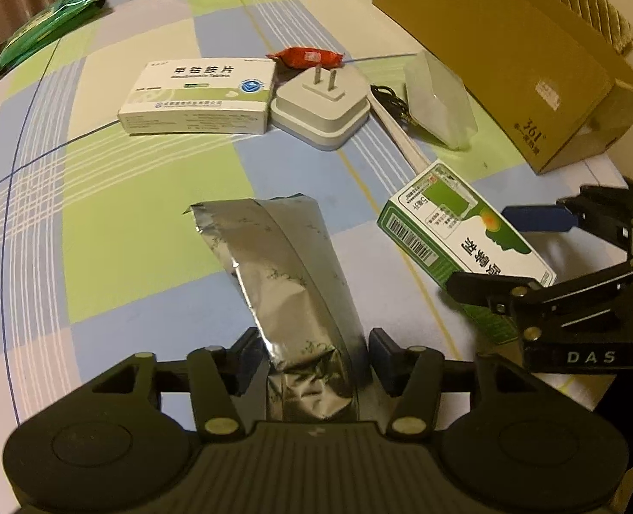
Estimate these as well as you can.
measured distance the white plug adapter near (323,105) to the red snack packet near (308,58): 7 centimetres.
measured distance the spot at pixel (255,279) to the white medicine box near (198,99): 17 centimetres.
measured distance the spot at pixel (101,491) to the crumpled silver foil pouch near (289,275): 10 centimetres.
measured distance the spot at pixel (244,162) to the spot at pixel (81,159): 15 centimetres.
